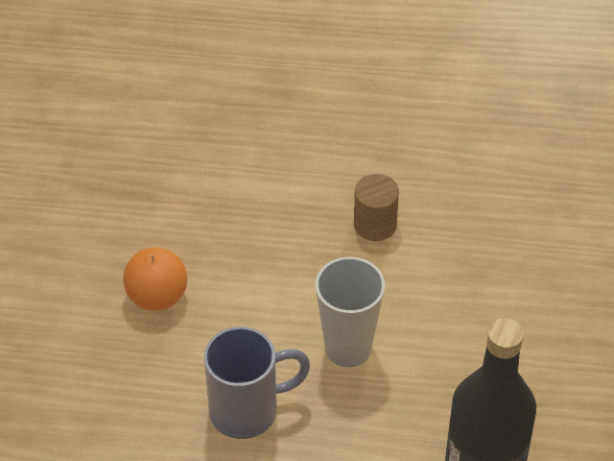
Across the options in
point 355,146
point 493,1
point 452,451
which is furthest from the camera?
point 493,1

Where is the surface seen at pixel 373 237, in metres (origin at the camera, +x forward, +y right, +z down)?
(1.860, 0.074, 0.008)

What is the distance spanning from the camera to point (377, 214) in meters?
1.827

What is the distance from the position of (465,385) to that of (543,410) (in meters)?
0.256

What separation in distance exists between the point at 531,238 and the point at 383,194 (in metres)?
0.178

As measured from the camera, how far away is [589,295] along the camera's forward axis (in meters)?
1.819

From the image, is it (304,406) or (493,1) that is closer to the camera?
(304,406)

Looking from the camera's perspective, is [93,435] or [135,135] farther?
[135,135]

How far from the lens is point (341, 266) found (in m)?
1.714

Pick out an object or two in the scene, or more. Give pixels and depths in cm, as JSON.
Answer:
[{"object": "bottle", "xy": [493, 403], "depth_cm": 147.1}, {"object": "mug", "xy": [243, 365], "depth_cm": 172.3}]

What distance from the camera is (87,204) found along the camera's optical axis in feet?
6.231

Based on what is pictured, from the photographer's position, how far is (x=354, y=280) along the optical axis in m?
1.731

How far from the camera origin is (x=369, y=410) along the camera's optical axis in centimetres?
172.9

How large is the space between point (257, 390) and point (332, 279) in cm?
15.0

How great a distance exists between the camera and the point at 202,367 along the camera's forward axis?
5.782 feet

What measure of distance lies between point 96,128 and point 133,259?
25.1cm

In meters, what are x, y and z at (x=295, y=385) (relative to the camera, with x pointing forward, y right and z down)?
(1.714, -0.011, 0.158)

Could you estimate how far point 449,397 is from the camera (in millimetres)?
1739
